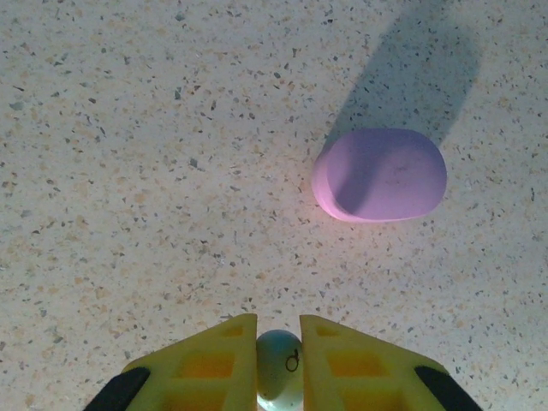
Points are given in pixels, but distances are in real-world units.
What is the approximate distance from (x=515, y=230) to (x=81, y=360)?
0.22 metres

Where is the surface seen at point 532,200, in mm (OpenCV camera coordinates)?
(149, -5, 192)

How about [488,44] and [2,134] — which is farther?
[488,44]

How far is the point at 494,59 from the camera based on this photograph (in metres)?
0.20

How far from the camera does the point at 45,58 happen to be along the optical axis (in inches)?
5.36

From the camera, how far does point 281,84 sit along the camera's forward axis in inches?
6.33

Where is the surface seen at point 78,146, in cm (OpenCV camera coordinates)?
(-8.1, -2.5, 13.6)

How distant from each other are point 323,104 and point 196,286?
0.10 meters

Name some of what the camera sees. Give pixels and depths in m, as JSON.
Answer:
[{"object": "pale earbud", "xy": [280, 369], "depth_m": 0.086}]

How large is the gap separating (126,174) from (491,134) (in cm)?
19.5

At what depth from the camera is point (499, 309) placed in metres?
0.18

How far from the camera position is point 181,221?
14.3cm

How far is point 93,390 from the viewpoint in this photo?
5.09 inches

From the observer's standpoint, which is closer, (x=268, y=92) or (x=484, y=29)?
(x=268, y=92)

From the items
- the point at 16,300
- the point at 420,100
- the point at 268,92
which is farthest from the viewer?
the point at 420,100

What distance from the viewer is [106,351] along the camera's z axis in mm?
132

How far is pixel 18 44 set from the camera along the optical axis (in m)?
0.13

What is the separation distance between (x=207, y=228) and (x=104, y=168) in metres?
0.05
